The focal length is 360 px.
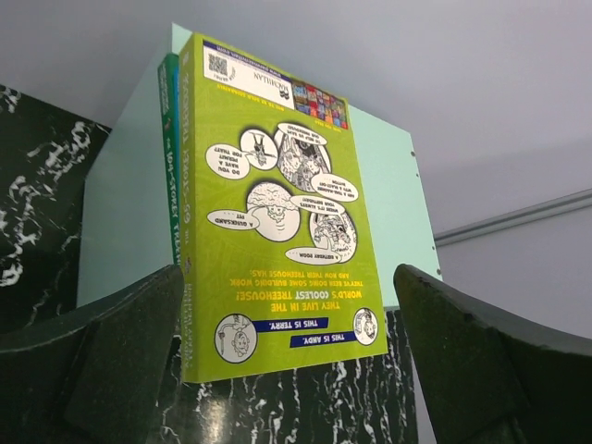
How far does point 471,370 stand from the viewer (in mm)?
87

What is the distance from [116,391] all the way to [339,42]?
1.432 ft

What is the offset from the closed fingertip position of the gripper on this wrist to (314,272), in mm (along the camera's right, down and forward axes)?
(12, 9, 66)

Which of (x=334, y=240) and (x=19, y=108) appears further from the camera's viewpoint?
(x=19, y=108)

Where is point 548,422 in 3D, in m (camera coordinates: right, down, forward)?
(0.045, 0.035, 0.064)

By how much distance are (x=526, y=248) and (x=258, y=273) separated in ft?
2.69

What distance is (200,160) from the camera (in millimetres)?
192

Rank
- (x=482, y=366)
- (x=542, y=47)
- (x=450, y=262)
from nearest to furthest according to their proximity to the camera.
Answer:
(x=482, y=366)
(x=542, y=47)
(x=450, y=262)

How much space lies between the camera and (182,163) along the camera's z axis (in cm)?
20.3

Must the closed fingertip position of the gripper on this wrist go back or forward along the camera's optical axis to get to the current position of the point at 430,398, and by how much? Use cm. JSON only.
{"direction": "back", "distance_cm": 3.7}

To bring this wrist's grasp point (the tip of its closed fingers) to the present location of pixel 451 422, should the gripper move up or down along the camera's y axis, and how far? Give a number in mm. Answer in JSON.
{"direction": "down", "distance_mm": 34}

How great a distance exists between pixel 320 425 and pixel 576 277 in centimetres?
59.1

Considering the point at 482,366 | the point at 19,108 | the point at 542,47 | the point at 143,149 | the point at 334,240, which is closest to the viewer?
the point at 482,366

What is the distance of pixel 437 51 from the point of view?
43.5 cm

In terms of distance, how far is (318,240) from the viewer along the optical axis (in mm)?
225

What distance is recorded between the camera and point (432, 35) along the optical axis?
41.5cm

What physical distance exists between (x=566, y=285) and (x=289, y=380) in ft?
1.95

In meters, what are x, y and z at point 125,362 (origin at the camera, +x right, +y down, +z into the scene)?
(-0.046, 0.036, 0.095)

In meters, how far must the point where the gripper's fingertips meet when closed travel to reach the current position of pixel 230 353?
0.06

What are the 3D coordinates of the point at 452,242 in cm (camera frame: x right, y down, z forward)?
(41.0, 4.6, 94.7)

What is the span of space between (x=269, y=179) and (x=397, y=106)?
38.0 centimetres

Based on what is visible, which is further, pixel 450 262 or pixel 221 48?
pixel 450 262

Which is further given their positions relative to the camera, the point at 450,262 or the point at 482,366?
the point at 450,262

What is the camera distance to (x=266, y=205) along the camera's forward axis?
0.686 feet

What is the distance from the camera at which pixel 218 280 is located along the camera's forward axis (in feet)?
0.58

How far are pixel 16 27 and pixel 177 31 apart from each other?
0.874 ft

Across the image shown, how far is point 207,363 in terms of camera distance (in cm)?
16.2
